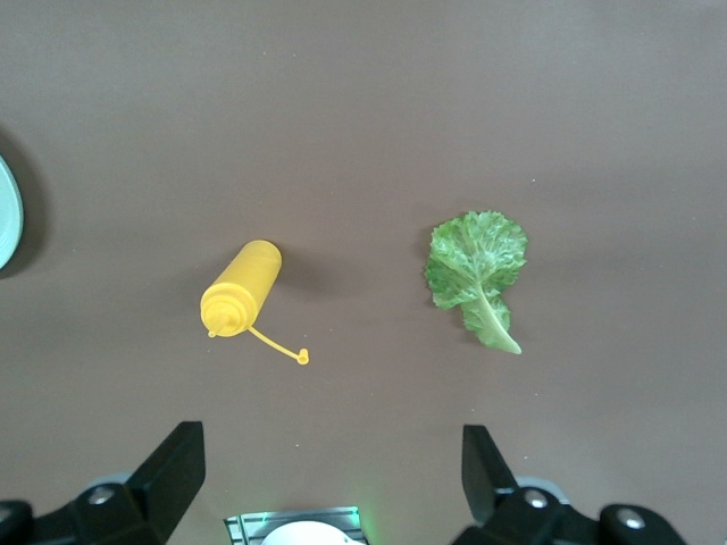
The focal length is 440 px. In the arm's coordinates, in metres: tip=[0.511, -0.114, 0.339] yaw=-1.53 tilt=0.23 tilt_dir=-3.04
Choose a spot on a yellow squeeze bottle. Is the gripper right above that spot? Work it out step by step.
Yellow squeeze bottle: at (231, 303)
Going straight down, the gripper lands at: (348, 224)
Offset right in the picture ≈ -0.094 m
Offset up in the picture ≈ -0.029 m
Picture right, in the arm's axes = (cos(yaw), sin(yaw)) = (cos(-1.53), sin(-1.53)) = (0.041, -0.999)
Picture up, in the arm's axes = (-sin(yaw), cos(yaw)) = (0.999, 0.041)
Move = offset right × picture right + offset up × picture up = -0.094 × (0.041, -0.999) + (-0.029) × (0.999, 0.041) = (-0.033, 0.093) m
Goal = tip + move = (0.511, -0.114) + (-0.033, 0.093) = (0.478, -0.021) m
Length of the move = √((-0.033)² + 0.093²) = 0.099 m
Lined up (within 0.02 m)? 0.099 ≥ 0.02, so no
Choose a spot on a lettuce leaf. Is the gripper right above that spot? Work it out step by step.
Lettuce leaf: at (475, 260)
Going straight down, the gripper lands at: (348, 224)
Offset right in the picture ≈ 0.139 m
Offset up in the picture ≈ -0.039 m
Picture right, in the arm's axes = (cos(yaw), sin(yaw)) = (cos(-1.53), sin(-1.53)) = (0.041, -0.999)
Picture up, in the arm's axes = (-sin(yaw), cos(yaw)) = (0.999, 0.041)
Move = offset right × picture right + offset up × picture up = 0.139 × (0.041, -0.999) + (-0.039) × (0.999, 0.041) = (-0.033, -0.140) m
Goal = tip + move = (0.511, -0.114) + (-0.033, -0.140) = (0.478, -0.254) m
Length of the move = √((-0.033)² + (-0.140)²) = 0.144 m
Lined up (within 0.02 m)? 0.144 ≥ 0.02, so no
